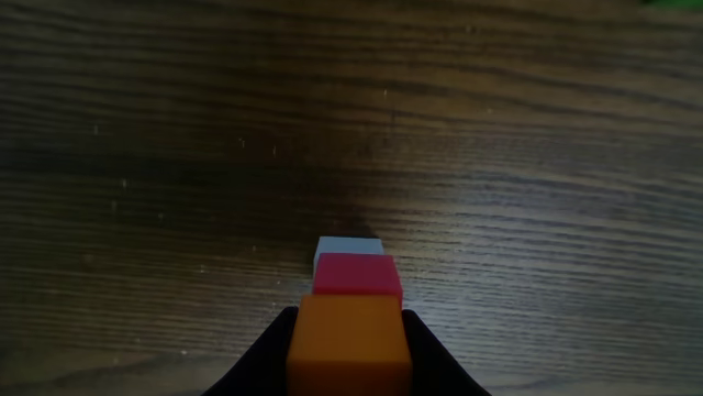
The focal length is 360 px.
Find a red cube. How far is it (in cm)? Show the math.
Location: (357, 276)
Edge pixels: (315, 271), (398, 278)
Apparent size = √((398 - 315)² + (278 - 271)²) = 83 px
Actual size ≈ 2.5 cm
Depth = focal length × actual size / apparent size = 360 × 2.5 / 83 = 10.8 cm
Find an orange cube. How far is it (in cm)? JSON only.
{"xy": [349, 354], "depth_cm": 7.6}
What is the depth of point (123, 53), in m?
0.140
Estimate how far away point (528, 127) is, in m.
0.142
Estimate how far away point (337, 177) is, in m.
0.147
